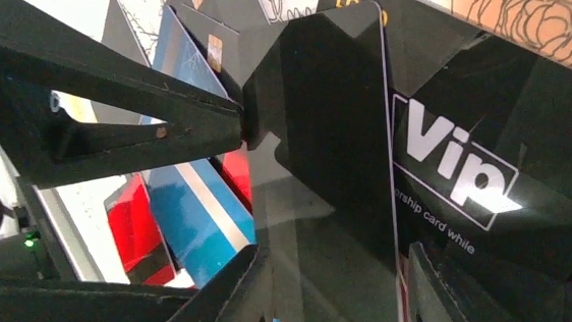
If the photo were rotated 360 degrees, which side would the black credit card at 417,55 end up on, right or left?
right
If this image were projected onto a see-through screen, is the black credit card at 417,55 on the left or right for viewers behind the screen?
left
